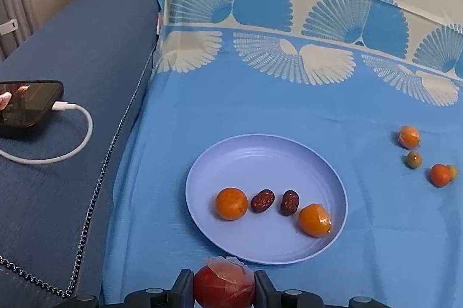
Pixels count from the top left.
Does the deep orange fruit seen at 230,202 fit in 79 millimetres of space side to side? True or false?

True.

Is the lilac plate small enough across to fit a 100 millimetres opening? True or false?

False.

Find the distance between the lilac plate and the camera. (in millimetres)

427

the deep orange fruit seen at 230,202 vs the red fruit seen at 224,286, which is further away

deep orange fruit

